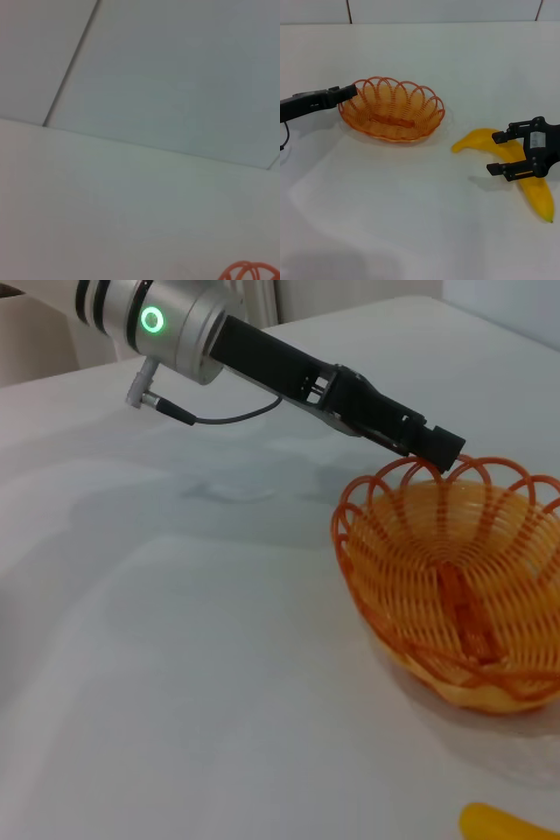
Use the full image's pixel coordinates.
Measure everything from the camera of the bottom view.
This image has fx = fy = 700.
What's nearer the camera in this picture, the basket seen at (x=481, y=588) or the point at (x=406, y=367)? It's the basket seen at (x=481, y=588).
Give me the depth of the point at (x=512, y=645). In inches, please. Looks like 13.1 in.
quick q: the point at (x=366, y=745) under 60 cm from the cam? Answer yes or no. yes
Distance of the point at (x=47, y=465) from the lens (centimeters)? Depth: 56.9 cm.
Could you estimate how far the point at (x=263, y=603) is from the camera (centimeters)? 38.9 cm from the camera.
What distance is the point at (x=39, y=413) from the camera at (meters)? I'd estimate 0.665 m.
